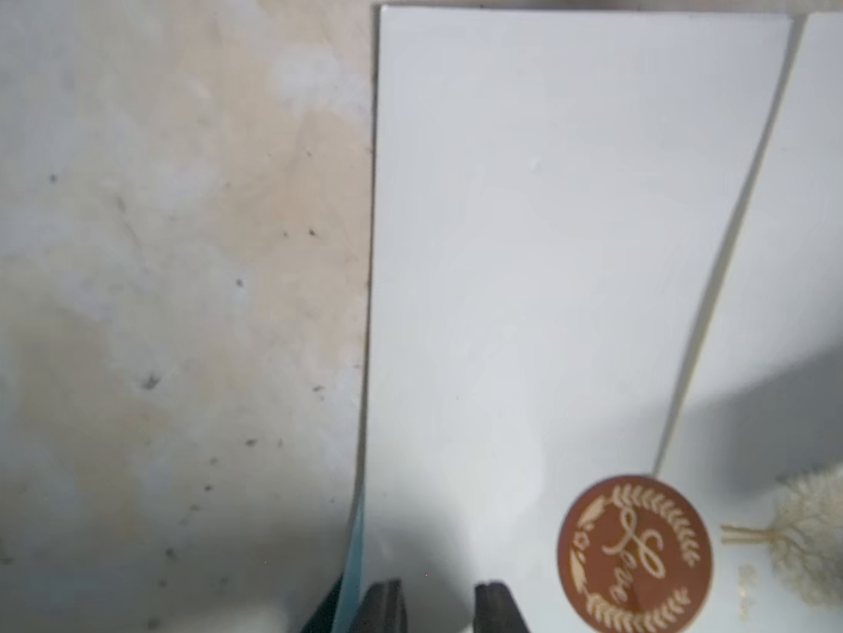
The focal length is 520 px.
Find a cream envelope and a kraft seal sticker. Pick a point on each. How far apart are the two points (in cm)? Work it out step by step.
Cream envelope: pixel (567, 132), depth ≈ 12.1 cm
Kraft seal sticker: pixel (633, 535), depth ≈ 11.4 cm
Difference across the image ≈ 8.7 cm
Depth difference = 12.1 - 11.4 = 0.7 cm
Total distance = √(difference across the image² + depth difference²) = √(8.7² + 0.7²) = 8.7 cm
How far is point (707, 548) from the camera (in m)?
0.115
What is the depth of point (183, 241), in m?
0.090
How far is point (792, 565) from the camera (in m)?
0.117
